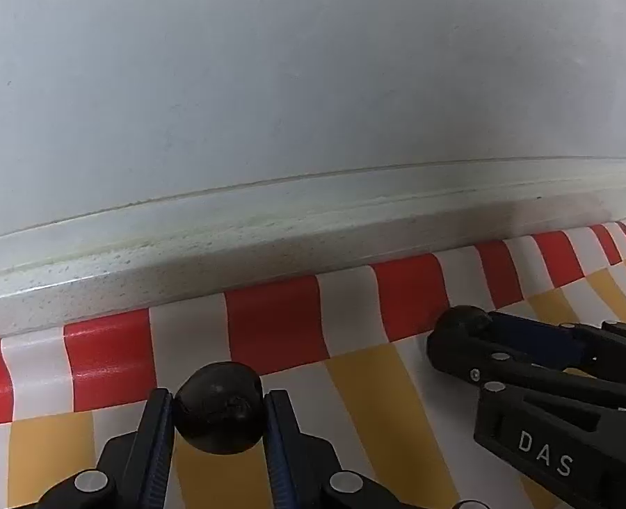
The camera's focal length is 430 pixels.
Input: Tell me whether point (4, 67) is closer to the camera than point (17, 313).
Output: yes
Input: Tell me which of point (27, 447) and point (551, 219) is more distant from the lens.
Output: point (551, 219)
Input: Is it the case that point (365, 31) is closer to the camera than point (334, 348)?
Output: yes
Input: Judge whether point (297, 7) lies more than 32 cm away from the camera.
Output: no
